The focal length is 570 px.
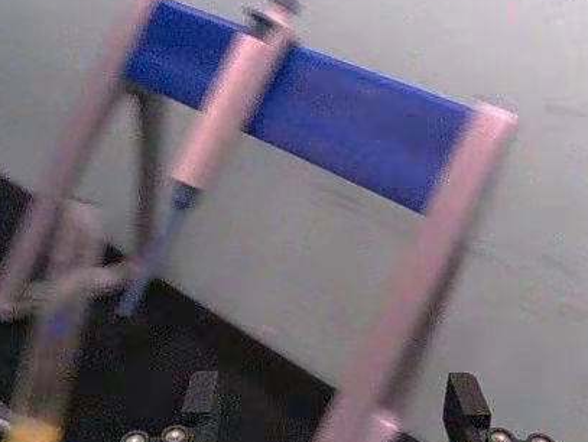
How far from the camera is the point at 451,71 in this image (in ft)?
1.42

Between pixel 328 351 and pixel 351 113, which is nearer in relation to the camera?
pixel 351 113

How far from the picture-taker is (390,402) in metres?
0.45

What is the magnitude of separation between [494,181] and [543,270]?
75 millimetres

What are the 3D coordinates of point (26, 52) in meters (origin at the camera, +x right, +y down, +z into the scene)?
(-0.312, -0.197, 0.664)

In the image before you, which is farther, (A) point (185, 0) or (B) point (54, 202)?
(A) point (185, 0)

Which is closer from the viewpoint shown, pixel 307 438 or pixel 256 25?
pixel 256 25

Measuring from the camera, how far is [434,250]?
314 mm

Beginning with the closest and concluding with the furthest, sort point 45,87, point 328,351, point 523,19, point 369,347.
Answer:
point 369,347 → point 523,19 → point 328,351 → point 45,87

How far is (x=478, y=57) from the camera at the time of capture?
420mm

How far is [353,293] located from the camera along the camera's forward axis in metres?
0.49

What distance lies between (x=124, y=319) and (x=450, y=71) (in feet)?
1.12

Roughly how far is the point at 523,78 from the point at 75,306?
1.105ft

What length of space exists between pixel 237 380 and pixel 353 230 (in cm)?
15.7

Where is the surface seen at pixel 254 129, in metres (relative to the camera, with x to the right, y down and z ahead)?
(-0.025, -0.060, 0.375)

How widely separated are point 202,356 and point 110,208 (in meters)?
0.22

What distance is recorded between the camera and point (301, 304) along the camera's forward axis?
520mm

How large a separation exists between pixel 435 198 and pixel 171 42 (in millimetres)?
228

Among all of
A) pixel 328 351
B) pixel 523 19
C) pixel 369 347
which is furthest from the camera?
pixel 328 351

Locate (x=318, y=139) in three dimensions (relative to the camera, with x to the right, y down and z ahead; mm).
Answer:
(16, -51, 356)

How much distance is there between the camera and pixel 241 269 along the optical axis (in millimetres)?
547

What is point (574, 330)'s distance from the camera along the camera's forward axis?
0.41 meters

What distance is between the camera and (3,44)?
68.1 cm
